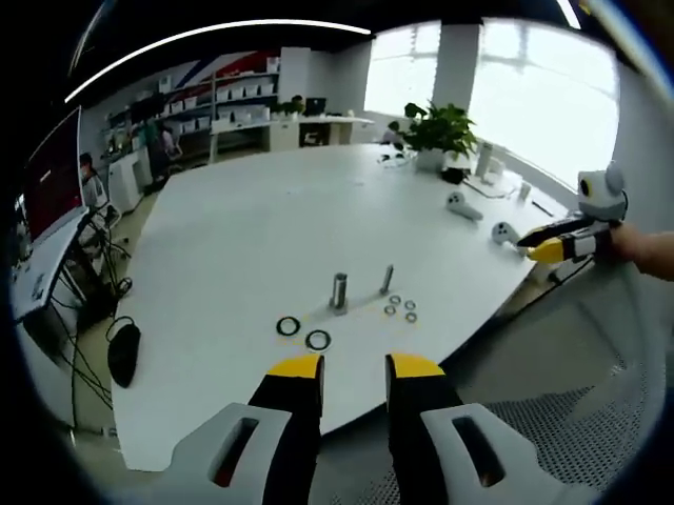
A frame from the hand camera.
In terms of distance from the camera, does point [177, 264] exceed point [341, 103]? Return a boolean. Answer: False
How far is point [283, 116] from where the picture was taken (feet)? Round it. Don't use digits. Answer: Nine feet
Looking at this photo, what's the depth of point [504, 114] (feet)? Round it. Don't use digits. Answer: Six feet
I want the one farther from the camera, point [176, 335] or point [295, 77]. Answer: Point [295, 77]
Can you tell how far point [187, 285] is from the camera (feet)? Round it. Don't use digits. Answer: One foot
Work out how far point [176, 335] is from point [341, 103]. In feet, please. Round it. Don't use digits. Answer: Eighteen feet
